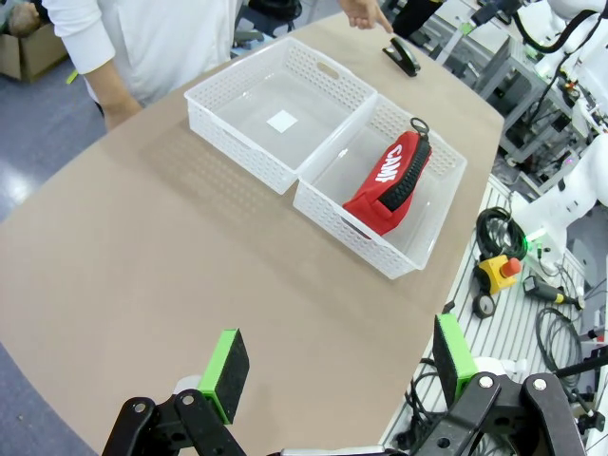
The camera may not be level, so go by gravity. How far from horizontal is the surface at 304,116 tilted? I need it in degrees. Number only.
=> 0
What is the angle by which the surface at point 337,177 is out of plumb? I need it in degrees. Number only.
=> 90
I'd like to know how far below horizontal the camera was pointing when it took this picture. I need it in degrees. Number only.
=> 57
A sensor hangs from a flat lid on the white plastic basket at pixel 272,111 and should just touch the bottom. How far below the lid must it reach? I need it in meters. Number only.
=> 0.073
